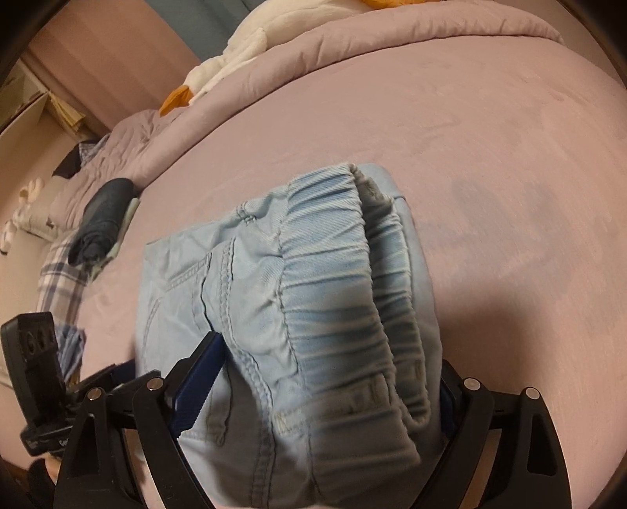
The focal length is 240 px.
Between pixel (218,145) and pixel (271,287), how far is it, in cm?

36.9cm

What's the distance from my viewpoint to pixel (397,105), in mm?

182mm

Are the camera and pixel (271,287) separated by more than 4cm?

Yes

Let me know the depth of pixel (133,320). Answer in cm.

23.5cm

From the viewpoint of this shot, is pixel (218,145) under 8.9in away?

No

